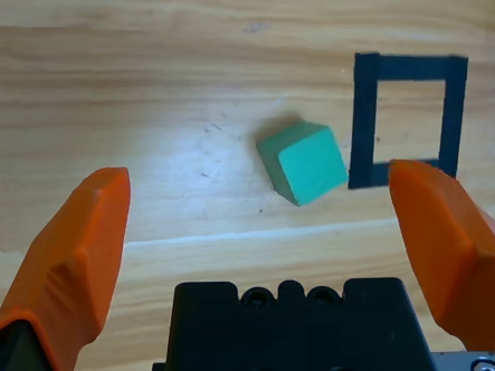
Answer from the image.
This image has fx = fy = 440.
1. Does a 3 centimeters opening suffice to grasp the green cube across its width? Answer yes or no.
no
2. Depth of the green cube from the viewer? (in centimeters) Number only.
28.0
